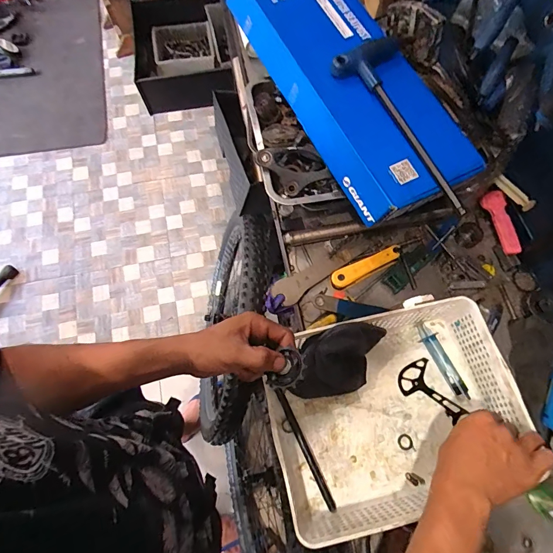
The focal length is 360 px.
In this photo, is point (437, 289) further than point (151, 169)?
No

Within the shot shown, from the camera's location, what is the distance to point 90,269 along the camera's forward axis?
4.910ft

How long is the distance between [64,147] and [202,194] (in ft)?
2.264

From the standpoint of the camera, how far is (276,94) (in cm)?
67.8

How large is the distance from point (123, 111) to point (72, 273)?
2.711ft

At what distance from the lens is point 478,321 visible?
0.520 metres

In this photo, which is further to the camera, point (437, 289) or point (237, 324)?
point (437, 289)

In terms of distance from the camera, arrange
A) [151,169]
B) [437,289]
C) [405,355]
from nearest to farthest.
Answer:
[405,355], [437,289], [151,169]

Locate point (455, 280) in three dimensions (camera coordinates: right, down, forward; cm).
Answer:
(31.8, 0.7, 63.9)

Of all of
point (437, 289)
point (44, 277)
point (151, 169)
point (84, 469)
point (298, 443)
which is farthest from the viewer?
point (151, 169)

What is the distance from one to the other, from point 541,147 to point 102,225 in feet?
5.090

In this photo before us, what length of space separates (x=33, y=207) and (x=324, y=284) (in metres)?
1.512

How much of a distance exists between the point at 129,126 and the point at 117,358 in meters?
1.638

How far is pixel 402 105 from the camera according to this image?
0.544 m

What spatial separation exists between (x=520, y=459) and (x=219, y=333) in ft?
1.181

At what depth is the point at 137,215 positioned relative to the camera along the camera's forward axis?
159.9 centimetres

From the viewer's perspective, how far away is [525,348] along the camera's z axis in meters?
0.583

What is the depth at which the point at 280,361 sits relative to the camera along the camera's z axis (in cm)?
38.2

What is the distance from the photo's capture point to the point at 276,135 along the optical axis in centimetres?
60.0

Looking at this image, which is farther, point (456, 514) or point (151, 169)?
point (151, 169)

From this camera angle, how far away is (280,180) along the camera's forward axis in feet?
1.958

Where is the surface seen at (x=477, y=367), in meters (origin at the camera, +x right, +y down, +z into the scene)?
(0.304, 0.137, 0.543)

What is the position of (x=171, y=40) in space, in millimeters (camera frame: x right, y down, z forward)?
(-326, -731, 1115)
